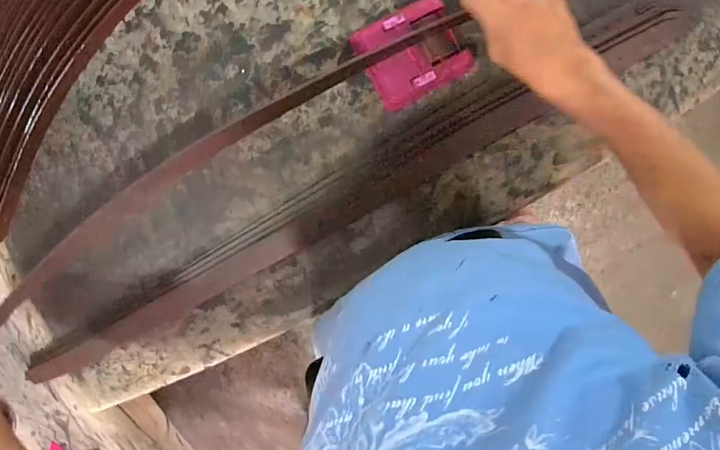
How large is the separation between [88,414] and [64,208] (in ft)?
1.179

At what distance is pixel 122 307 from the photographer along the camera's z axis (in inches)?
22.70

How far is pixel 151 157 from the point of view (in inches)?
20.96

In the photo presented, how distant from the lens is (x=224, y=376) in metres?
1.424

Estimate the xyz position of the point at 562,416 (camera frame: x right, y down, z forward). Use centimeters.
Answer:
(10.6, 10.4, 20.9)

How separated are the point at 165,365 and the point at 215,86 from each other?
15.49 inches

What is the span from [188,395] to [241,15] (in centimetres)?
143.0

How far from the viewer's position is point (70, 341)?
0.604 m

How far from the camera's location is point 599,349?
24.4cm

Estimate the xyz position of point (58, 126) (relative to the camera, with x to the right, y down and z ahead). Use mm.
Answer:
(-431, -130, 528)

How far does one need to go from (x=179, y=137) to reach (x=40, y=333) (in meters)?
0.433

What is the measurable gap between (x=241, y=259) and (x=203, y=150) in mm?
144

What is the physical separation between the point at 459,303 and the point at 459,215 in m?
0.233

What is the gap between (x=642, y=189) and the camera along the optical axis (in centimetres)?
32.4

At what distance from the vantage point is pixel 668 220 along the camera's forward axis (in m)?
0.310

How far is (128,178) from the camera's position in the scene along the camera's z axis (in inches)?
21.22

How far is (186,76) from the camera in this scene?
1.680ft

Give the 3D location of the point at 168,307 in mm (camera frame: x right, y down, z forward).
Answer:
(-260, 115, 572)
